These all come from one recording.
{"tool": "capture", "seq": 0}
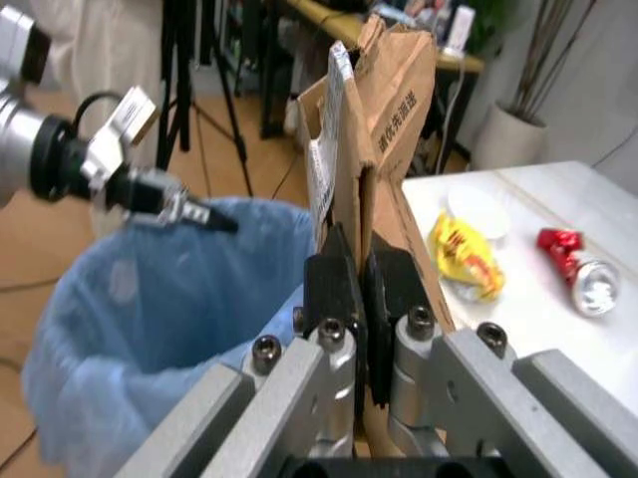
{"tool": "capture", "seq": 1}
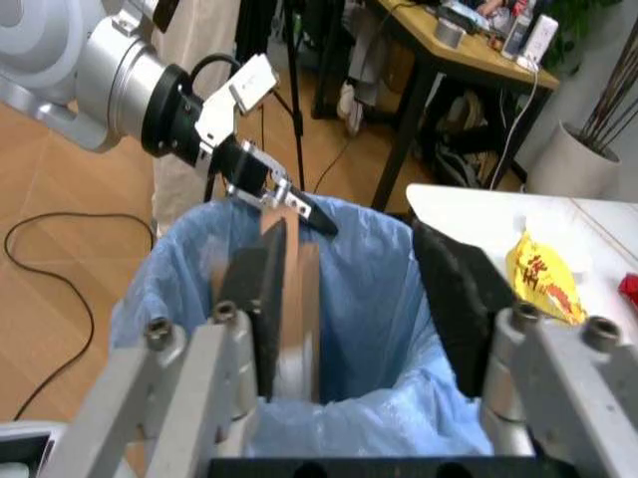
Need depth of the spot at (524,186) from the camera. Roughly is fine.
225 centimetres.
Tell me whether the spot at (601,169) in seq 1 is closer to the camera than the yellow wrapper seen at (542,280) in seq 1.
No.
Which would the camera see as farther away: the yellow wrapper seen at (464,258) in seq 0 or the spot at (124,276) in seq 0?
The yellow wrapper seen at (464,258) in seq 0.
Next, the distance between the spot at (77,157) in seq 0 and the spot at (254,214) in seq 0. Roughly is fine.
18 centimetres.
